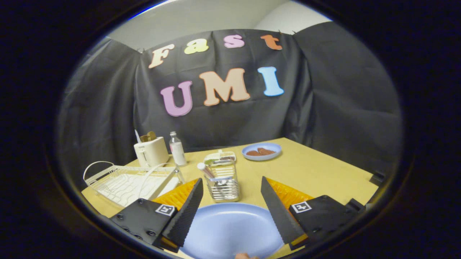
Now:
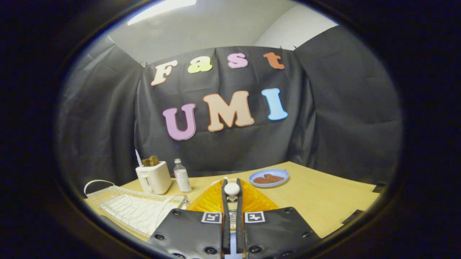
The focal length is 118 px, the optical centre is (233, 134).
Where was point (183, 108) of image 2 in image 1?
[179, 85]
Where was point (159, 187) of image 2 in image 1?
[156, 161]
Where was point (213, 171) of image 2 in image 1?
[209, 146]
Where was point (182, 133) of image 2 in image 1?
[179, 109]
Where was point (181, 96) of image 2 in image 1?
[178, 75]
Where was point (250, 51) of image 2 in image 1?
[247, 33]
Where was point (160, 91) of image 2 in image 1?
[157, 72]
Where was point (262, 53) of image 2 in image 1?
[259, 35]
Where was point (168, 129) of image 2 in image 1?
[165, 106]
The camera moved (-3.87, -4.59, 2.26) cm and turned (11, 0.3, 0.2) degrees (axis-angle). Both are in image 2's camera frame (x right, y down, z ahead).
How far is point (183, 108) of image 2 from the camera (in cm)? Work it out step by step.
Same point in image 1: (179, 85)
Lens distortion: too large to triangulate
Depth by eye: about 87.9 cm
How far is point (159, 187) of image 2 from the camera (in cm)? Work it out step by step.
Same point in image 1: (156, 161)
Lens distortion: too large to triangulate
Depth by eye: about 41.7 cm
